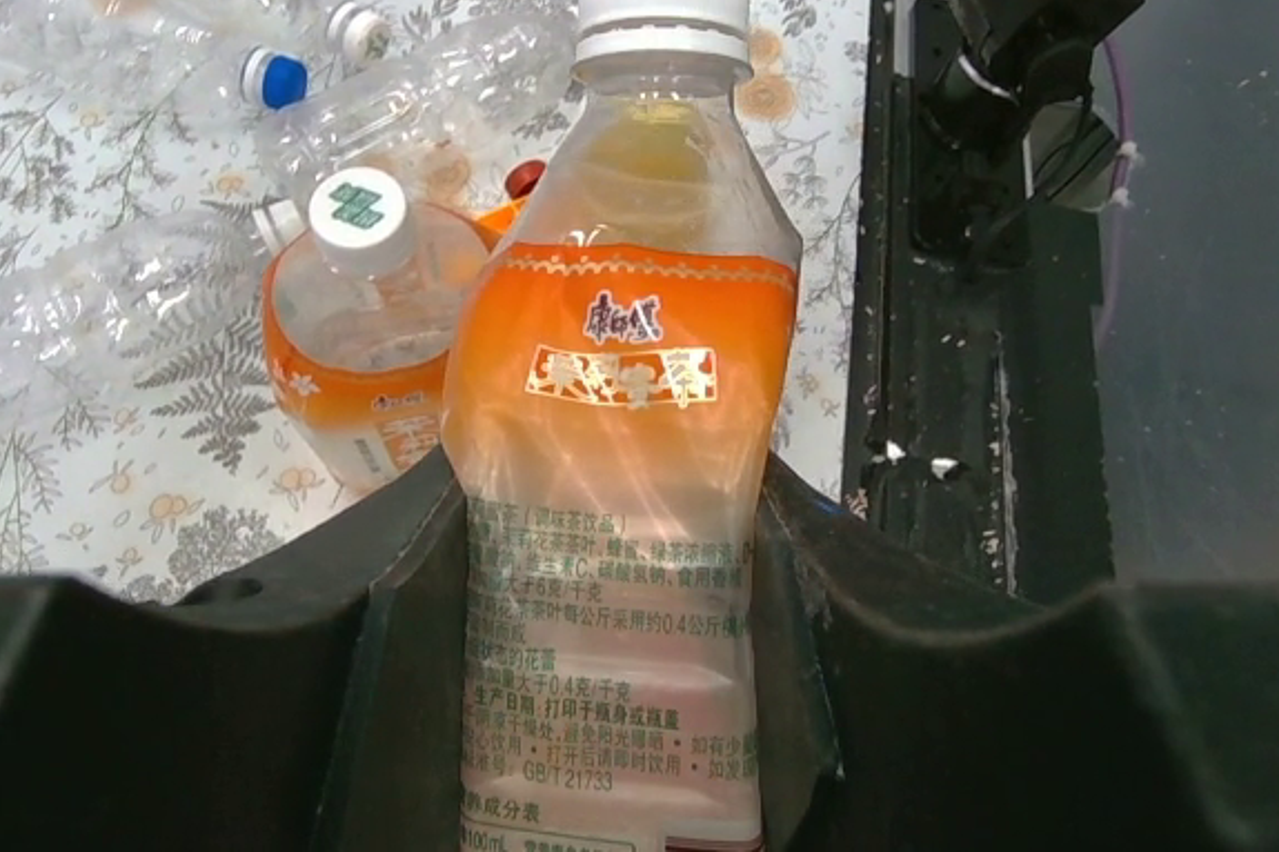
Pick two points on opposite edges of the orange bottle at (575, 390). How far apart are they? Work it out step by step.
Real size ~ 4.2 cm
Edges: (446, 382), (777, 403)
Size in the image = sqrt((777 - 446)**2 + (403 - 382)**2) = 332 px
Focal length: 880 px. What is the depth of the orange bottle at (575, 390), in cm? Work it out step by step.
Depth = focal length * real size / size in the image = 880 * 4.2 / 332 = 11.1 cm
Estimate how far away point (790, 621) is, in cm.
8.1
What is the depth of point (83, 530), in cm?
40.4
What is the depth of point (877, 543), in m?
0.09
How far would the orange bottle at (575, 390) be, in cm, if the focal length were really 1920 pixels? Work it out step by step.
Depth = focal length * real size / size in the image = 1920 * 4.2 / 332 = 24.3 cm
